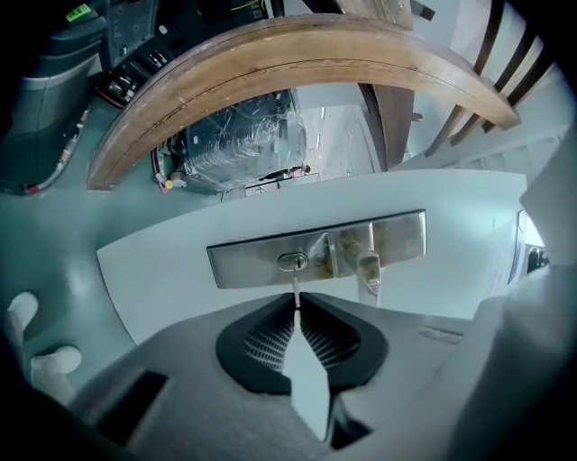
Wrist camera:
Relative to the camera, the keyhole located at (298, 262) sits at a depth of 0.157 m.
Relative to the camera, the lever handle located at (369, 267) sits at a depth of 0.117 m.
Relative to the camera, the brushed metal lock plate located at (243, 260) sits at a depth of 0.166 m.
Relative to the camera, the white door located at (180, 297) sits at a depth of 0.189 m.
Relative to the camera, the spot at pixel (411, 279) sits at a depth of 0.153 m.
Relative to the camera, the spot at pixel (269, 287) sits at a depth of 0.168 m.
